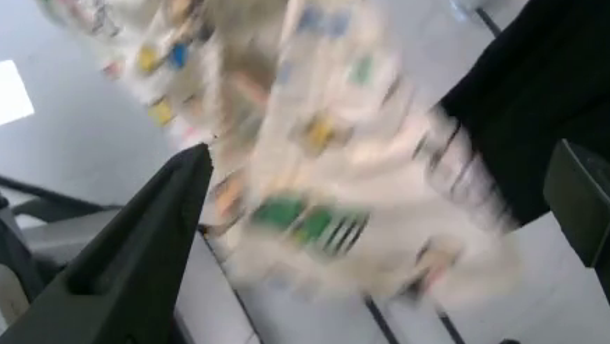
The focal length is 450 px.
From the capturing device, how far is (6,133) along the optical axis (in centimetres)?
106.1

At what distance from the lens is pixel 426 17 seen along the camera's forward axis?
1462 millimetres

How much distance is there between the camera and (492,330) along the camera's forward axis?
1085 mm

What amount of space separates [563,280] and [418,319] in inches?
17.58

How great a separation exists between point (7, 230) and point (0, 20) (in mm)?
1010

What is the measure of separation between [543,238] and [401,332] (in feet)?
1.666

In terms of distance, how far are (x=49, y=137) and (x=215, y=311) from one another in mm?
624

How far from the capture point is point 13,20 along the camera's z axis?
46.16 inches

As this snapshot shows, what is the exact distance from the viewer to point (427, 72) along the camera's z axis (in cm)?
136.9

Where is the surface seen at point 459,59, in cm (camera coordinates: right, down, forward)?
(50.1, -36.3, 141.2)

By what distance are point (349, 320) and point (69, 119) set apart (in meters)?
0.807

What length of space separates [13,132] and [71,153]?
0.432ft

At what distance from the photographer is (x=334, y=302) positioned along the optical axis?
3.455ft

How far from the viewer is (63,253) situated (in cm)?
75.9

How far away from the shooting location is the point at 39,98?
3.646 ft

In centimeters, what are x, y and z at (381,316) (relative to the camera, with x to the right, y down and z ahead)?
(18.2, 33.9, 105.4)

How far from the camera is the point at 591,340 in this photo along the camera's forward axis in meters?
1.116

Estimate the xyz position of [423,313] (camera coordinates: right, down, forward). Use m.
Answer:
(0.290, 0.344, 1.079)
